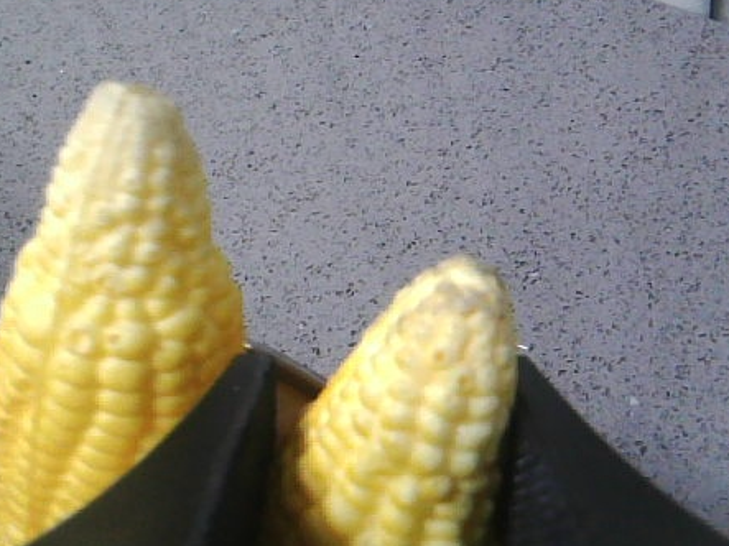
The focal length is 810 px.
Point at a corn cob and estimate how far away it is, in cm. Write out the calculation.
Pixel: (379, 543)
Edge pixels: (288, 439), (498, 456)
Span in pixels = √((498 − 288)² + (456 − 439)²) = 211 px
Physical span ≈ 2.7 cm
Distance = focal length × physical span / span in pixels = 810 × 2.7 / 211 = 10.4 cm
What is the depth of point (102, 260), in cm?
12.0
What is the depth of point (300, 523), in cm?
10.2
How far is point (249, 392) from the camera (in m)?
0.10
